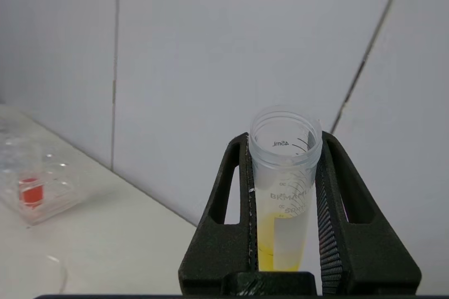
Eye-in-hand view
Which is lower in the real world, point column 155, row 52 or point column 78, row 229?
point column 78, row 229
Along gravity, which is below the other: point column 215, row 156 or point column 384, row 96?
point column 215, row 156
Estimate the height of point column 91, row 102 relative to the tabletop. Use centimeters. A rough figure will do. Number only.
13
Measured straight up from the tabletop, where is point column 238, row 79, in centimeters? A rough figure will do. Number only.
29
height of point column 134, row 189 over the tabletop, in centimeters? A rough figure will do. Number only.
0
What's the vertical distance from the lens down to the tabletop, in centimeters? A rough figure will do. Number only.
39
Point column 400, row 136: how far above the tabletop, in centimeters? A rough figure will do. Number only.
31
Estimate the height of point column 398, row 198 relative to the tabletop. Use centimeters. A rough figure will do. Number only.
23
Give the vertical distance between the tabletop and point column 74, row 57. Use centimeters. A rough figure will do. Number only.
21
